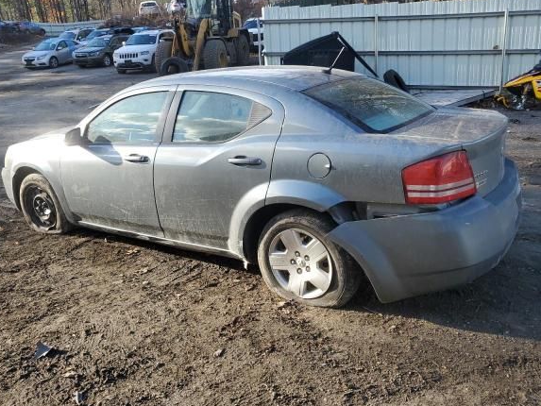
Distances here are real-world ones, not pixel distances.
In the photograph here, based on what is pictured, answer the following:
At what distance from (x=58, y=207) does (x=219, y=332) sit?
2475 mm

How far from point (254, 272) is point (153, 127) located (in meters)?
1.39

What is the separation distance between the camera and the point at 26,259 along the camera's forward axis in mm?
4945

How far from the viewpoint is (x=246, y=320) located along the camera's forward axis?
3744mm

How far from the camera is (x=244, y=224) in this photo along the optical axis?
3938 millimetres

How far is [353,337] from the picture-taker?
3472 mm

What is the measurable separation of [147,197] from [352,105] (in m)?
1.73

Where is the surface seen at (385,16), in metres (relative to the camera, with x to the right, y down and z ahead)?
(2.58, -4.18, 12.66)

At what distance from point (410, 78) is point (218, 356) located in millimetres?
10883

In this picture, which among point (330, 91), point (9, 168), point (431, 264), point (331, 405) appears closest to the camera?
point (331, 405)

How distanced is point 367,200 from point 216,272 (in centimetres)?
159

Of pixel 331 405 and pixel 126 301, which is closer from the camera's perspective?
pixel 331 405

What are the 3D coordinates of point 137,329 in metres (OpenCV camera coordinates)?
(-0.87, 0.83, 3.67)

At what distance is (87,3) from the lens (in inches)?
2740

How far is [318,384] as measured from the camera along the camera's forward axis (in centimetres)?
303

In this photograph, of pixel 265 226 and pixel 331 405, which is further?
pixel 265 226

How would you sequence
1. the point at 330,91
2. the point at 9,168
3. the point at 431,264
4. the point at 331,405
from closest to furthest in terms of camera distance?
the point at 331,405 < the point at 431,264 < the point at 330,91 < the point at 9,168

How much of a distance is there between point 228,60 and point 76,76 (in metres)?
7.73

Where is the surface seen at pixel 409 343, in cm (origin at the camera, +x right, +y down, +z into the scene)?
(83, 84, 339)

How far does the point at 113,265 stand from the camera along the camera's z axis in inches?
186

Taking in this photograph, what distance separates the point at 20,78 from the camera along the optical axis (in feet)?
83.3

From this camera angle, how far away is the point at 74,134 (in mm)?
4904
